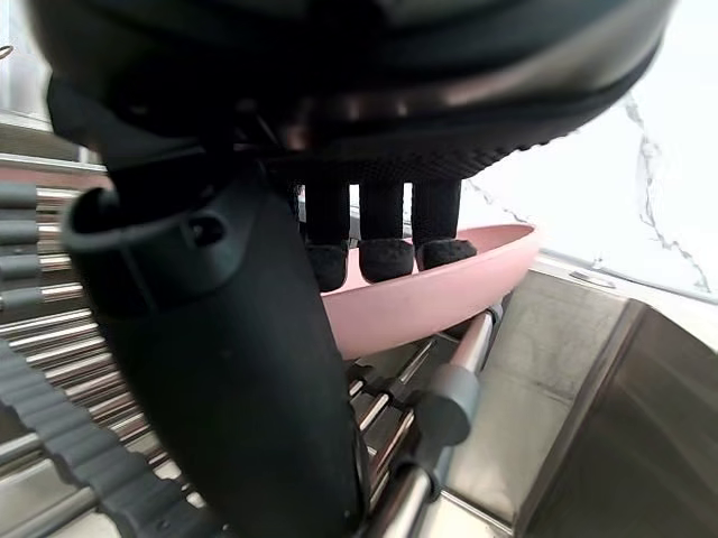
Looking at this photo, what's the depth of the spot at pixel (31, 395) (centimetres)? 10.6 cm
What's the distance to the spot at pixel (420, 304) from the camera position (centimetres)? 9.0 cm
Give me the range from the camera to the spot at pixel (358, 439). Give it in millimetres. 72 mm
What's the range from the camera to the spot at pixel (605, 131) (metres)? 0.311 m
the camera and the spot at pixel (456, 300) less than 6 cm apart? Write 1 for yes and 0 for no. 0
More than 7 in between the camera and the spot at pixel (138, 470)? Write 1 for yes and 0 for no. 0
